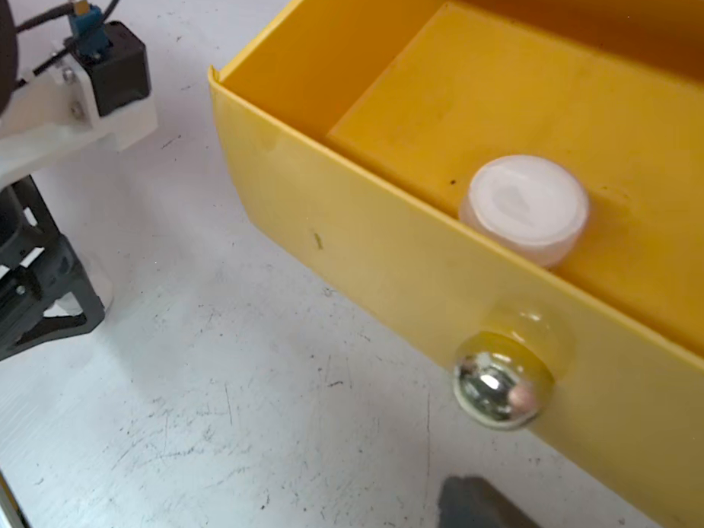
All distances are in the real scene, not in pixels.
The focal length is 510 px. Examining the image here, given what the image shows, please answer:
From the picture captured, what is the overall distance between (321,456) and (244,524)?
0.050 metres

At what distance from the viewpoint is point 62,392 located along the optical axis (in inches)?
11.18

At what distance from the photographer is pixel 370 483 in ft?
0.895

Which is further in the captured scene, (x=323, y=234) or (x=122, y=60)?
(x=122, y=60)

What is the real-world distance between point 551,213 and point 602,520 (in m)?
0.156

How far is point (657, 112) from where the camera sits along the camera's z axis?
0.229 metres

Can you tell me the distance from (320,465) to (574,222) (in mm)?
166

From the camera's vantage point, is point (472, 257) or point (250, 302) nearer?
point (472, 257)

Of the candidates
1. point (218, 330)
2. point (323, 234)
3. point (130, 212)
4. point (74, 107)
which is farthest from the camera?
point (130, 212)

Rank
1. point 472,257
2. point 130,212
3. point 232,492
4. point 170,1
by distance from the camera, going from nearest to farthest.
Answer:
point 472,257 < point 232,492 < point 130,212 < point 170,1

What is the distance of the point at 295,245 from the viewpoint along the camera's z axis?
20.0 cm

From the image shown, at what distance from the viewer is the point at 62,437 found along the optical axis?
0.273 meters

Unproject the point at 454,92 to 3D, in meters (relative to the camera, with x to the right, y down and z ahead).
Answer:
(0.042, -0.071, 0.243)

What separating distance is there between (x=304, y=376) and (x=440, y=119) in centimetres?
14.4

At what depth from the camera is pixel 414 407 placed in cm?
28.8

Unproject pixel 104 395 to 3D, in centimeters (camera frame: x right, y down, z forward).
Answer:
(-14.6, 7.4, 28.4)

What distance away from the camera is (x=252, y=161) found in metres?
0.177

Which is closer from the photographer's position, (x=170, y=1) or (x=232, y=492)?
(x=232, y=492)

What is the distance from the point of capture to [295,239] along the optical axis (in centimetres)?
19.7

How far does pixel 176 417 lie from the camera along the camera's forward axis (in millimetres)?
281

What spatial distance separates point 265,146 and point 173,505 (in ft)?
0.635

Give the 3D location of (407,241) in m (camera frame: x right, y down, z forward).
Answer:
(0.013, -0.006, 0.152)

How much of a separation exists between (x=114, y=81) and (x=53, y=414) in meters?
0.191
